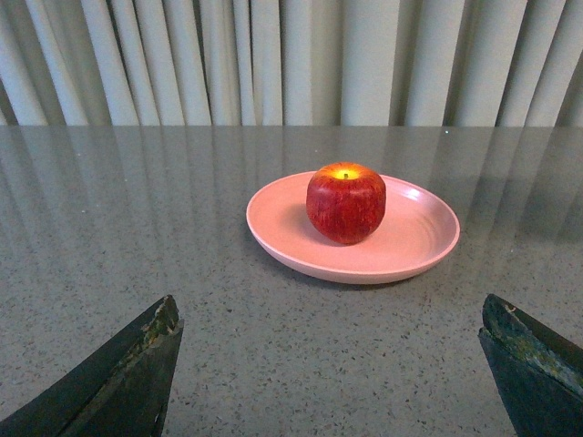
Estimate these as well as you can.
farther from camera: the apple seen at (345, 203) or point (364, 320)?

The apple seen at (345, 203).

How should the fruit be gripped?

Gently, around its sides, without squeezing hard.

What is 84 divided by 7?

12

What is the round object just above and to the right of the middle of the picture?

It is a red apple with a yellow patch on top.

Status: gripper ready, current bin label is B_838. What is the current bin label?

B_838

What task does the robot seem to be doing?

It seems to be either picking up a piece of fruit from a dish or having just placed it there.

